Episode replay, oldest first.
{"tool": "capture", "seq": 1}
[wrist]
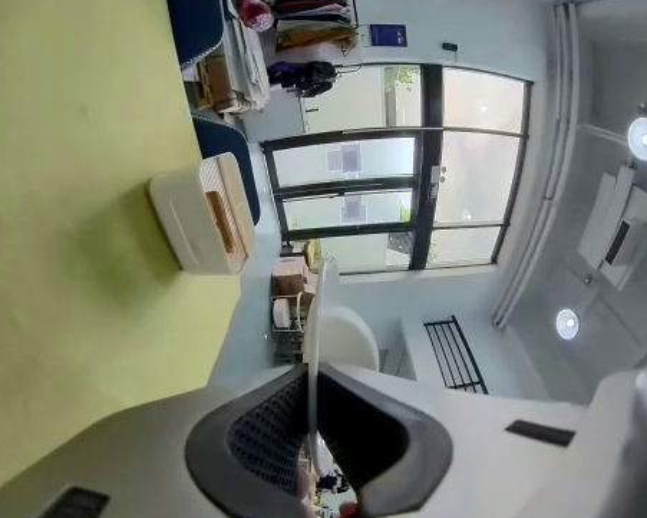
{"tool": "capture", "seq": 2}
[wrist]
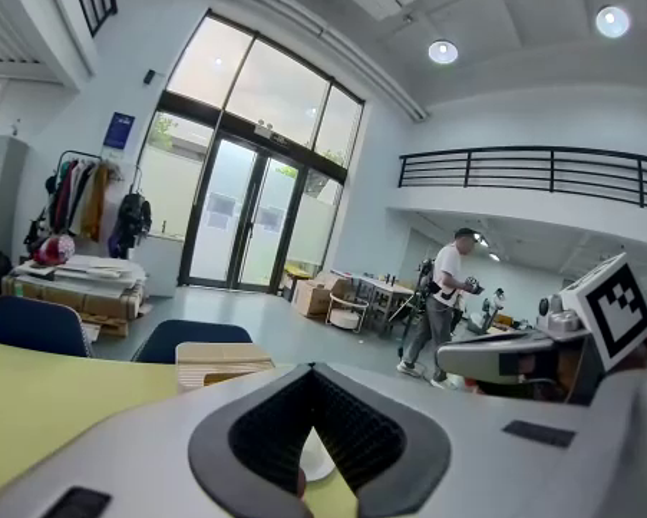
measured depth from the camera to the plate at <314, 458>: 0.35 meters
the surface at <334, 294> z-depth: 3.51 meters
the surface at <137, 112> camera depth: 1.88 meters
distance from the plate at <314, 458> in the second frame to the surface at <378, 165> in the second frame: 4.91 meters
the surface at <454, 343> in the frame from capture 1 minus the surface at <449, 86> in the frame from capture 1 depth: 1.75 meters
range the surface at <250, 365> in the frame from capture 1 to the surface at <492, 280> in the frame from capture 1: 4.93 meters
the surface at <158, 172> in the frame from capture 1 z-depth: 0.32 meters
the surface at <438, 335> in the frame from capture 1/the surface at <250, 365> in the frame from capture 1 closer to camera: The surface at <250, 365> in the frame from capture 1
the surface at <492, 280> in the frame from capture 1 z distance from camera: 4.10 meters
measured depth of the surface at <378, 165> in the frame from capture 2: 4.44 meters
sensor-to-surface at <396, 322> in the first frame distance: 4.72 meters
